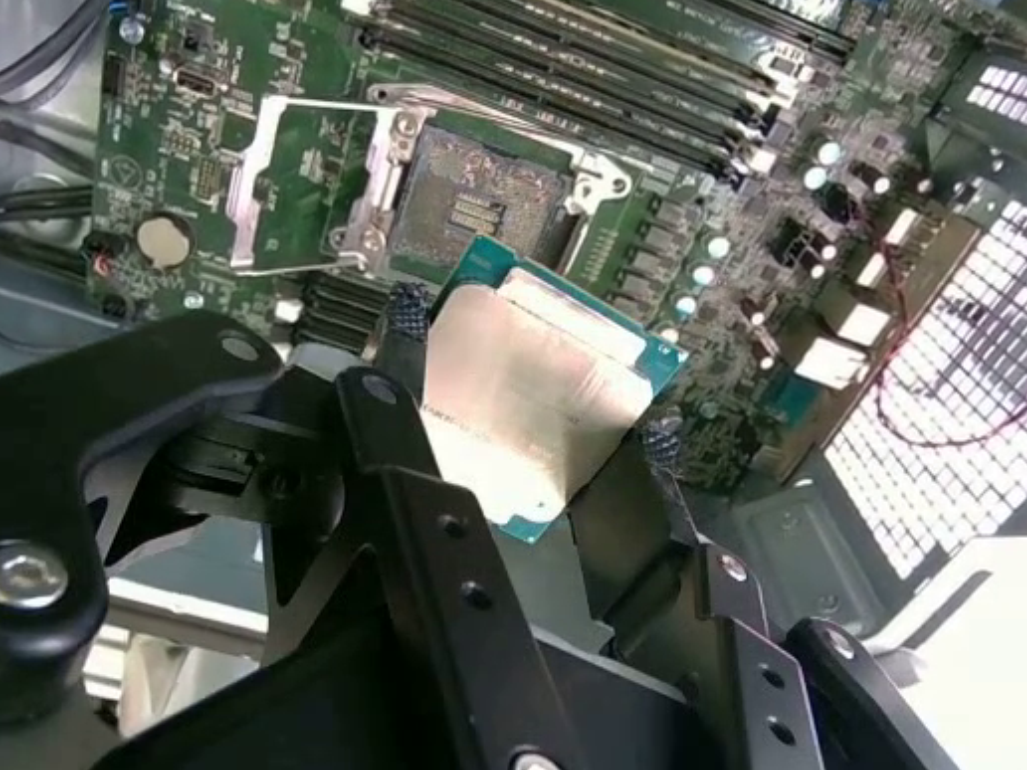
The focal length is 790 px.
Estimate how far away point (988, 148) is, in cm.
26.7
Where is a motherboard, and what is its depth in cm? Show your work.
Pixel: (701, 150)
Opposite edges: (90, 237), (936, 237)
Size in the image = 936 − 90 = 846 px
Actual size ≈ 32.3 cm
Distance from the camera = focal length × actual size ÷ size in the image = 790 × 32.3 ÷ 846 = 30.2 cm
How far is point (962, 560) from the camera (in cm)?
22.8
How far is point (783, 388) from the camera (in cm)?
34.4
